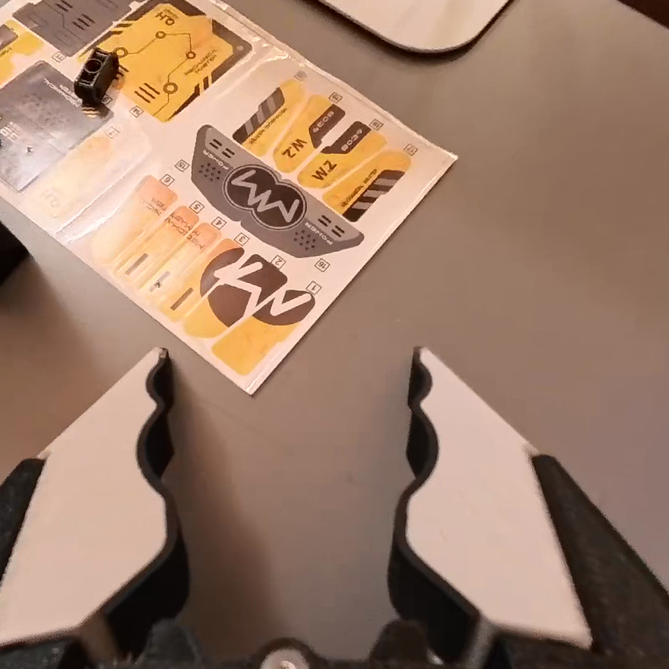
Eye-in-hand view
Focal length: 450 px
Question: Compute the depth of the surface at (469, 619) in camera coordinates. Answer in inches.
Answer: 2.4 in, roughly.

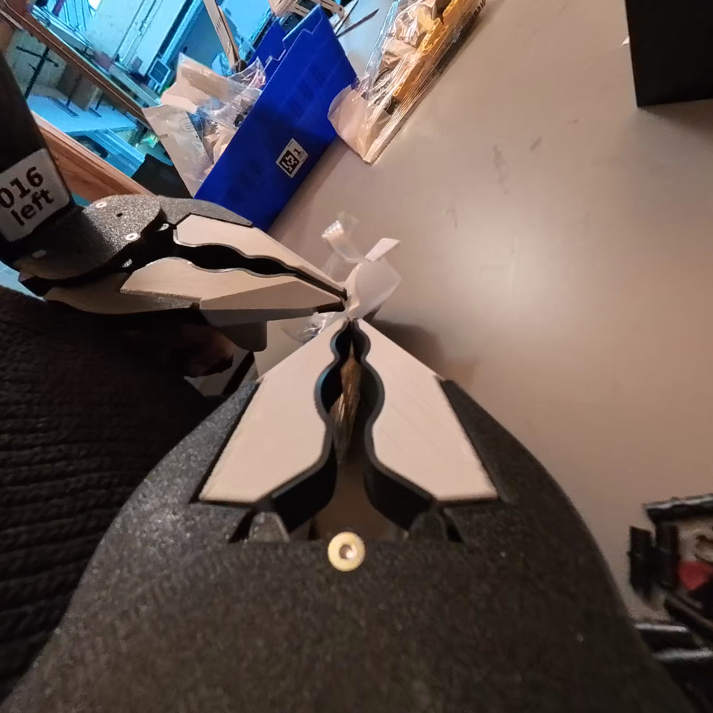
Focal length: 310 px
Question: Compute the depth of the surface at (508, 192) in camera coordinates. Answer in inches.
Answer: 7.3 in, roughly.

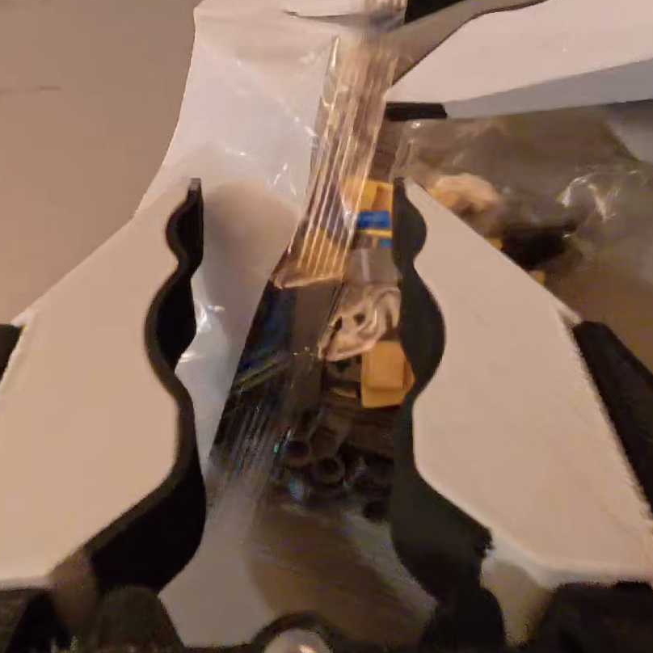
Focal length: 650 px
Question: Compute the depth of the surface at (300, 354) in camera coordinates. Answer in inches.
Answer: 5.9 in, roughly.

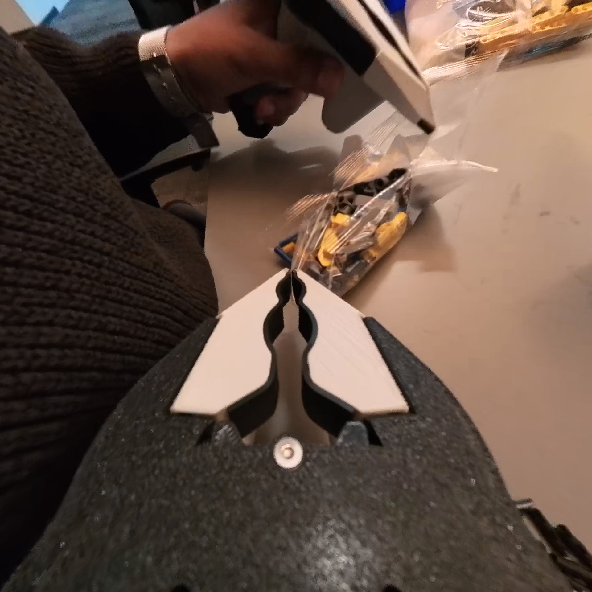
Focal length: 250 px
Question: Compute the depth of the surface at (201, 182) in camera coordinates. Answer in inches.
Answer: 51.4 in, roughly.

